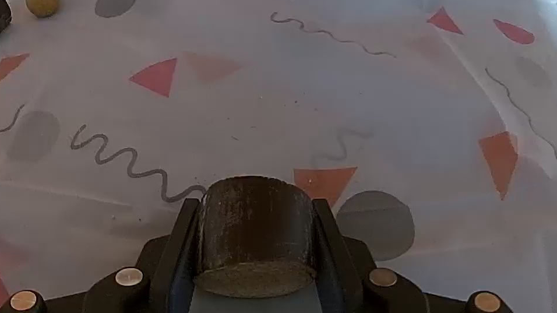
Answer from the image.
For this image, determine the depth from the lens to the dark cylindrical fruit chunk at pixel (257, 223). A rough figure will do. around 9 centimeters
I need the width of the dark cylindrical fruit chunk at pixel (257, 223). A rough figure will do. around 3 centimeters
